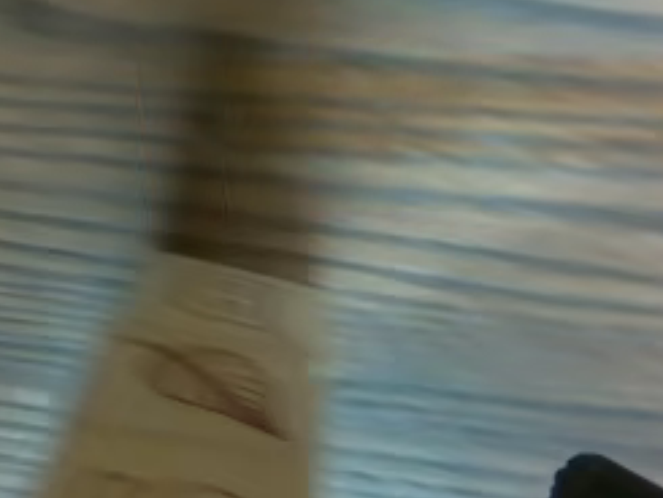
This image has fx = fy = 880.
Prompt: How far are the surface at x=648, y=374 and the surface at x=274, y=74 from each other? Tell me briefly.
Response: The straight-line distance between the surface at x=648, y=374 and the surface at x=274, y=74 is 81 millimetres.

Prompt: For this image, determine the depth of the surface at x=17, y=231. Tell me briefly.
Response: Looking through the camera, the surface at x=17, y=231 is about 152 millimetres away.

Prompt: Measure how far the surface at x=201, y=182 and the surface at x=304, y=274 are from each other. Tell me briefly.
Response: Going straight from the surface at x=201, y=182 to the surface at x=304, y=274 covers 24 millimetres.

